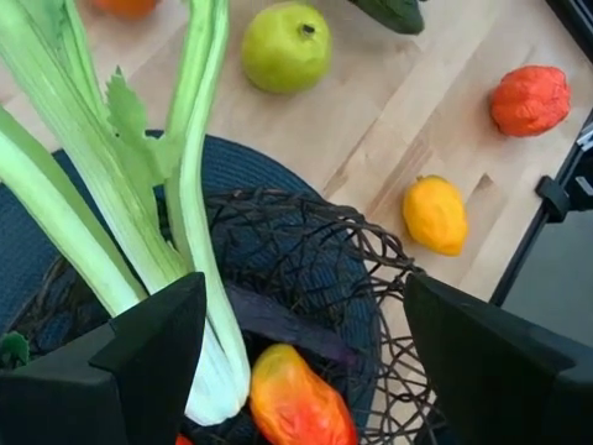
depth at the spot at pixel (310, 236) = 305 mm.
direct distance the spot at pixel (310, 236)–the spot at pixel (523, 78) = 307 mm.
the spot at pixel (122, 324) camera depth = 74 mm.
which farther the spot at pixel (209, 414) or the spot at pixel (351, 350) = The spot at pixel (351, 350).
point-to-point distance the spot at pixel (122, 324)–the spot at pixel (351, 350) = 288 mm.
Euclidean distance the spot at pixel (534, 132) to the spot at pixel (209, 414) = 434 mm.
